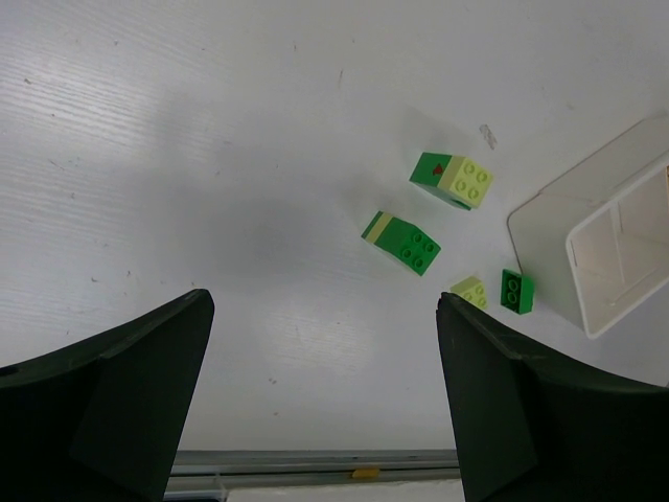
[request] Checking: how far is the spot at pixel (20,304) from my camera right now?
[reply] 12.4 inches.
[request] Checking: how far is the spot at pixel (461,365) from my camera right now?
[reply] 4.6 inches.
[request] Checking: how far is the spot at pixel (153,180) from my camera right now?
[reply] 12.8 inches.
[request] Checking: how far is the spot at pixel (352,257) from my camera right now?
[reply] 16.1 inches.
